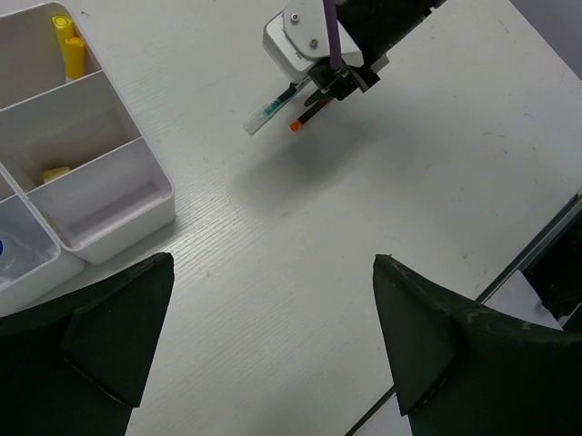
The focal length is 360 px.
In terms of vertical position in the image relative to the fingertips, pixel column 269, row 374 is further down.
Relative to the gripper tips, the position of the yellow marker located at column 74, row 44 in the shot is higher.
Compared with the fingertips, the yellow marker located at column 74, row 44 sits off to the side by 151 mm to the left.
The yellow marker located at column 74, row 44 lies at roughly 261 mm from the camera.
